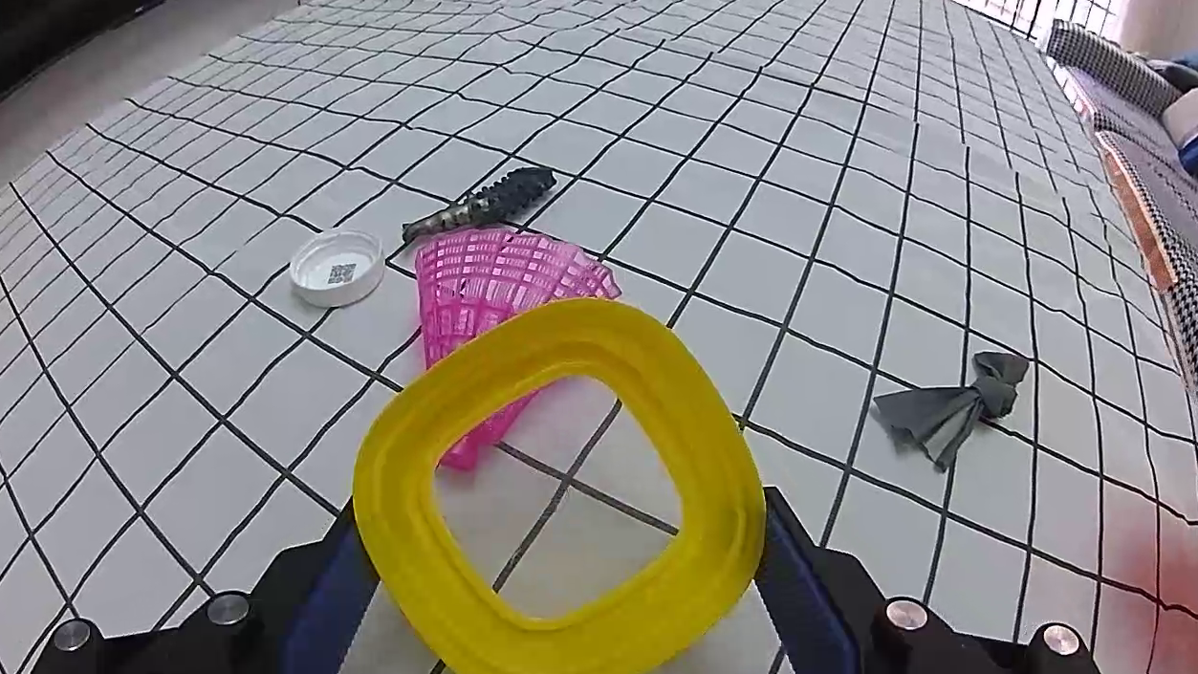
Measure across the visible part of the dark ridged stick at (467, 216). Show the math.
Actual size ~ 7.5 cm
Endpoints: (402, 245), (556, 178)
Size in pixels = sqrt((556 - 402)**2 + (245 - 178)**2) = 168 px
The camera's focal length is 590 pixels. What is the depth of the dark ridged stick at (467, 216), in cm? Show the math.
Distance = focal length * actual size / size in pixels = 590 * 7.5 / 168 = 26.3 cm
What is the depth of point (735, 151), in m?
0.295
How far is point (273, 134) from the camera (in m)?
0.323
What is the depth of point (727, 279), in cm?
22.8
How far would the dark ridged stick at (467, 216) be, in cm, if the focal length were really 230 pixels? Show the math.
Distance = focal length * actual size / size in pixels = 230 * 7.5 / 168 = 10.3 cm
